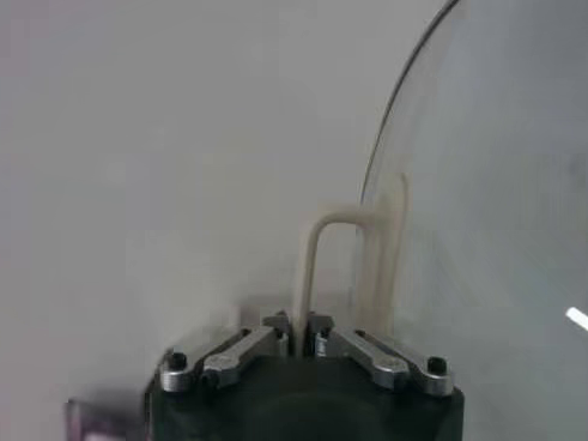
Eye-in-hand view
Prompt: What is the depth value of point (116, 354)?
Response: 54.1 cm

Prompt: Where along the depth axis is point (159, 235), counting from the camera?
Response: 51.9 cm

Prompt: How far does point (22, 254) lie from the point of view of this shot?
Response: 51.1 cm

